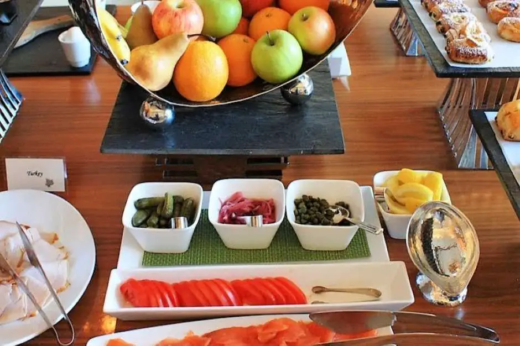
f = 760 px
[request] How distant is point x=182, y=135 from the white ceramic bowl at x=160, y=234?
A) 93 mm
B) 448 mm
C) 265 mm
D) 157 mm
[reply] D)
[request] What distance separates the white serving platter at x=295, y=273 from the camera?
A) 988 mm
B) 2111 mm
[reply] A)
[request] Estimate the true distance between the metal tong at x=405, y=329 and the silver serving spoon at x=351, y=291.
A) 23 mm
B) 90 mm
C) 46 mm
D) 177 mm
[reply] B)
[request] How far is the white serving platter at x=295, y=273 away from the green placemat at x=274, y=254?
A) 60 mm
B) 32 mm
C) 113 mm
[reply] A)
